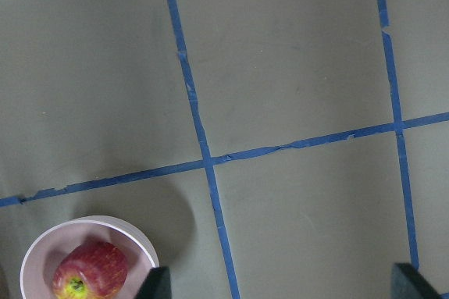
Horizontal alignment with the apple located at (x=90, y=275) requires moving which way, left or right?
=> left
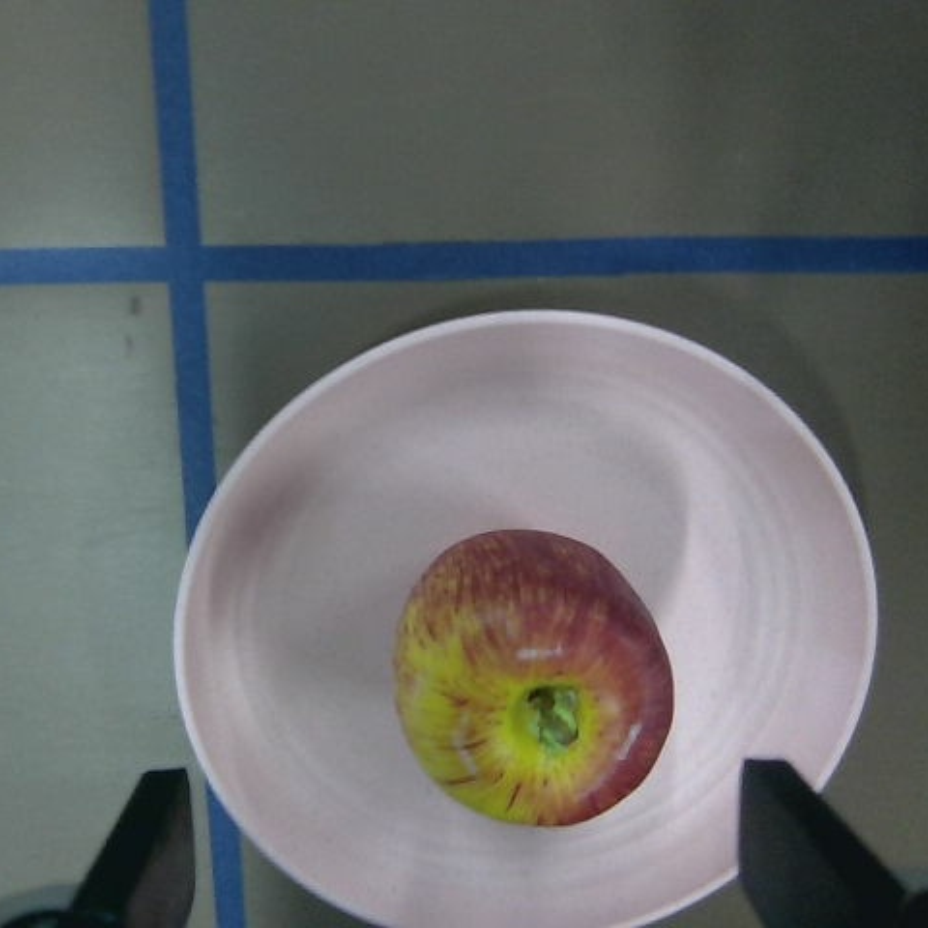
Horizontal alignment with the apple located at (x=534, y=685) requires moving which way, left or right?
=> right
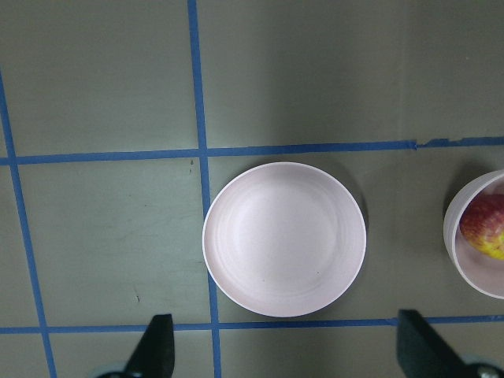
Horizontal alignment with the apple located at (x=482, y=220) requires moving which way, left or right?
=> right
